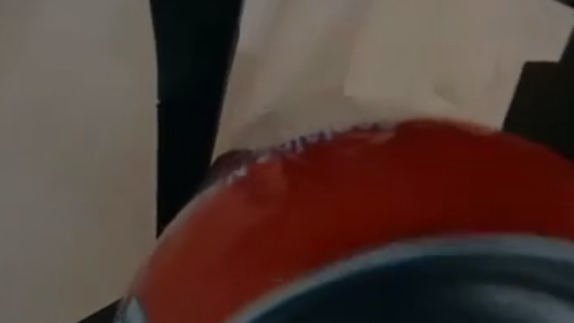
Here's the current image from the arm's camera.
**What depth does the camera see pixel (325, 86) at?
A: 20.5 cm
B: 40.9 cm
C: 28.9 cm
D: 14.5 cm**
C

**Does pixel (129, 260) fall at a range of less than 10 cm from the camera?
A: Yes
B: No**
B

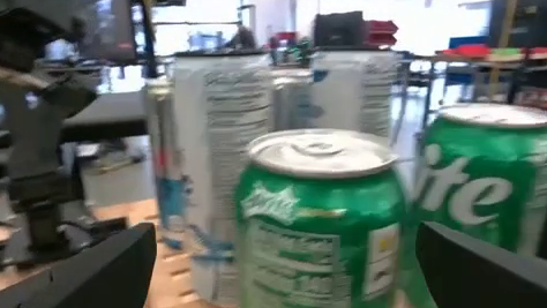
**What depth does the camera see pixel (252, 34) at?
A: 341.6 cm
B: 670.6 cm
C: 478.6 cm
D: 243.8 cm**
C

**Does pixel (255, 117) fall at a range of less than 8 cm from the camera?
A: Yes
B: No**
B

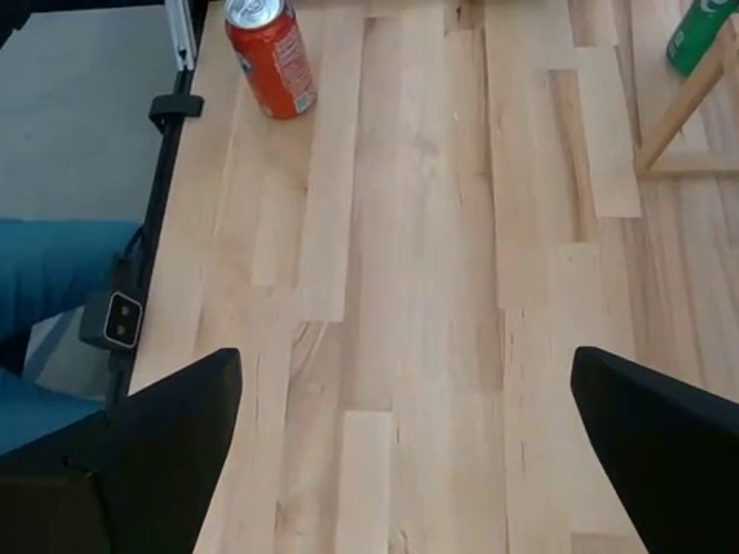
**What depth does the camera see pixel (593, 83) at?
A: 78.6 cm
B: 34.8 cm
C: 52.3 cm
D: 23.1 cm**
C

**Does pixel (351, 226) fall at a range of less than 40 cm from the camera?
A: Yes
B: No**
B

